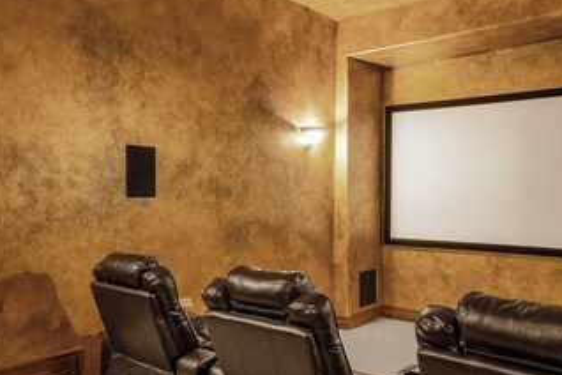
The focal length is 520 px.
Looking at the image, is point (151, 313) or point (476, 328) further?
point (151, 313)

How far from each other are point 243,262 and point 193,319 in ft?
5.24

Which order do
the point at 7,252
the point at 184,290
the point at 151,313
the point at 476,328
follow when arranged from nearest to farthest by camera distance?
the point at 476,328 < the point at 151,313 < the point at 7,252 < the point at 184,290

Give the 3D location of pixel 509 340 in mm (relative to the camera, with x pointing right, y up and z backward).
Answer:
(673, -453, -1549)

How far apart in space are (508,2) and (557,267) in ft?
8.50

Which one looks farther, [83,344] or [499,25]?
[499,25]

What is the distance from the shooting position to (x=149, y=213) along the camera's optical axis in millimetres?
4065

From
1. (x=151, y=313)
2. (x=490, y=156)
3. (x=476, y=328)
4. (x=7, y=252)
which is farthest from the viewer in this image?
(x=490, y=156)

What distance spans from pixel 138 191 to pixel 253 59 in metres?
1.84

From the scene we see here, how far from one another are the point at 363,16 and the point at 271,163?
2027 mm

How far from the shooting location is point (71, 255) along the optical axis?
3551mm

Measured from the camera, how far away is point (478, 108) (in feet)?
18.8

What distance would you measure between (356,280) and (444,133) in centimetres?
194

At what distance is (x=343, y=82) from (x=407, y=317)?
2.86 m

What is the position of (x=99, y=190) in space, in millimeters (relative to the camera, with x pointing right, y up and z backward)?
(-1303, -22, -3729)

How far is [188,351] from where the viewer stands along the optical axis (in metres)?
2.76

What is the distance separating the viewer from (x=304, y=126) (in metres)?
5.61

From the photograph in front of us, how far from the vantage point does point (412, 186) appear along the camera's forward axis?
20.4ft

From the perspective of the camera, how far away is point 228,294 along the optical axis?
2348 mm

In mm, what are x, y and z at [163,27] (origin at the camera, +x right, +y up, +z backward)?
(-944, 1274, -4184)

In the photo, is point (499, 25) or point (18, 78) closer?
point (18, 78)

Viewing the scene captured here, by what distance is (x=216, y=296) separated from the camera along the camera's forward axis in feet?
7.73

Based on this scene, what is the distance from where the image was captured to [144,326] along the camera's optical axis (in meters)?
2.69
